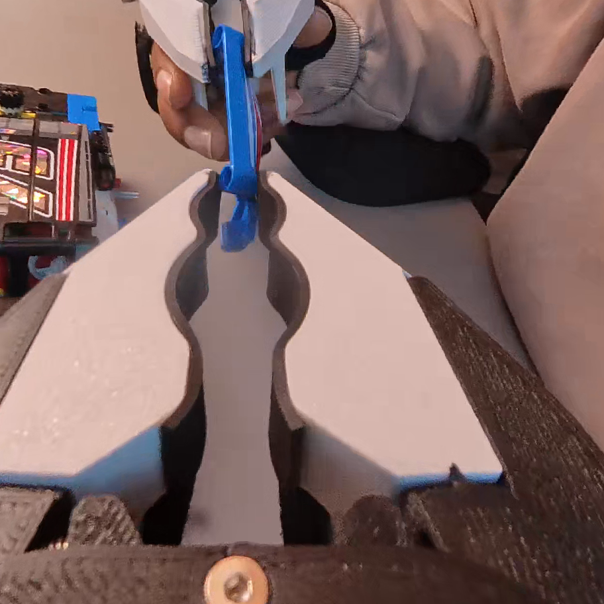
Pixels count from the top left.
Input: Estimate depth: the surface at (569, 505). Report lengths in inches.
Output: 2.7 inches
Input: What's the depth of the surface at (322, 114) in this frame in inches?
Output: 14.5 inches
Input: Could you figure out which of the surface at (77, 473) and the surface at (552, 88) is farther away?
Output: The surface at (552, 88)
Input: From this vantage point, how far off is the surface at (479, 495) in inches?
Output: 2.7 inches
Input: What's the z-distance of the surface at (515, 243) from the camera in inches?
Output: 14.3 inches
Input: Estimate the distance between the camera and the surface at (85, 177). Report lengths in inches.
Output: 8.0 inches
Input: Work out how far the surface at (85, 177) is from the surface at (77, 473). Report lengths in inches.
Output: 6.6 inches
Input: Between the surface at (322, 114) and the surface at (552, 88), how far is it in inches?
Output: 6.4 inches
